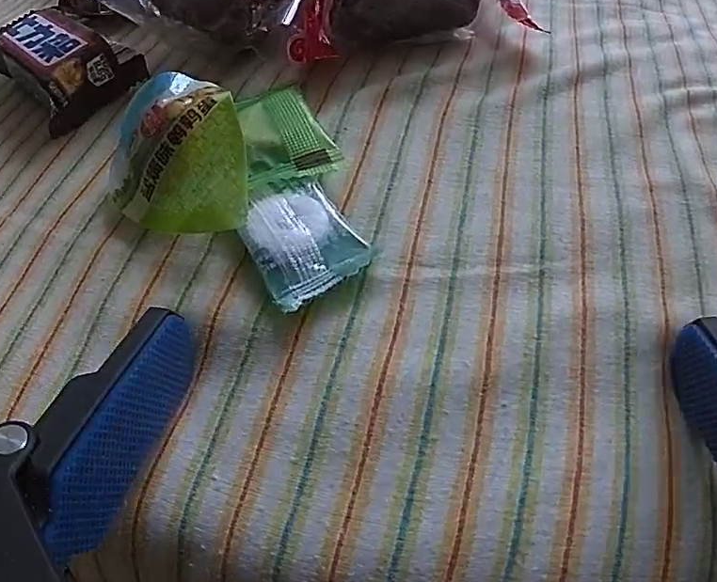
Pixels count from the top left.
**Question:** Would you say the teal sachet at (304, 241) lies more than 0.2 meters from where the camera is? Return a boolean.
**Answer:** false

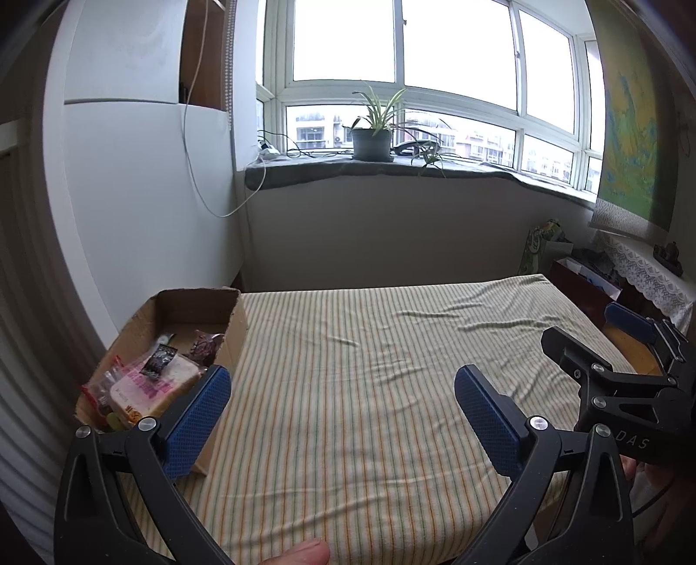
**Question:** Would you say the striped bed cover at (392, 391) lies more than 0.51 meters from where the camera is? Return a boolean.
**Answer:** false

